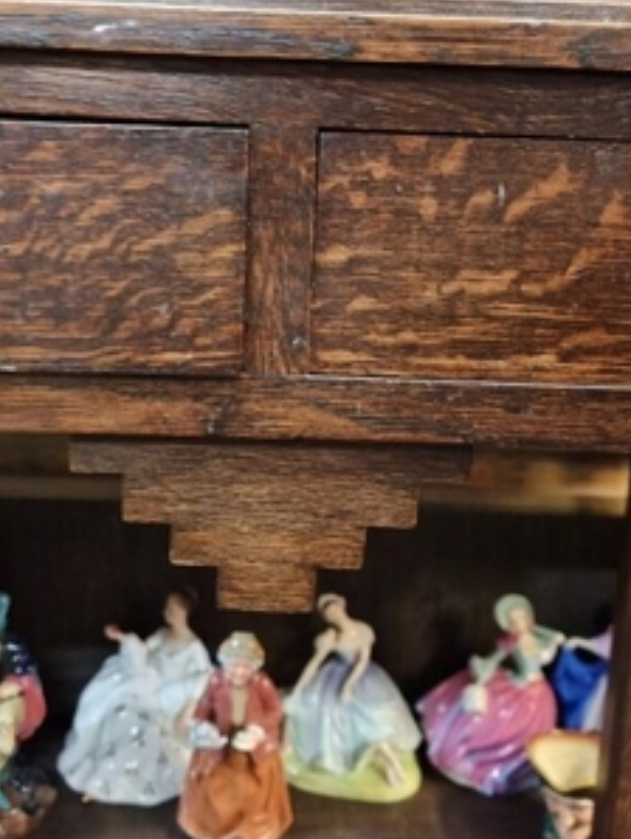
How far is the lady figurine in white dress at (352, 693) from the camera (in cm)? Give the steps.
Opposite edges: (339, 595), (339, 799)
True size ≈ 16.3 cm
Apparent size = 799 − 595 = 204 px
Focal length ≈ 1040 px
Depth = focal length × true size / apparent size = 1040 × 16.3 / 204 = 83.1 cm
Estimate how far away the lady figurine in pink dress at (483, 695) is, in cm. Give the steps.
Opposite edges: (560, 633), (447, 779)
True size ≈ 14.9 cm
Apparent size = √((560 − 447)² + (779 − 633)²) = 185 px
Depth = focal length × true size / apparent size = 1040 × 14.9 / 185 = 83.8 cm
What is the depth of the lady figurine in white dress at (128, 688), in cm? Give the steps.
Opposite edges: (177, 590), (121, 806)
True size ≈ 17.6 cm
Apparent size = √((177 − 121)² + (806 − 590)²) = 223 px
Depth = focal length × true size / apparent size = 1040 × 17.6 / 223 = 82.1 cm
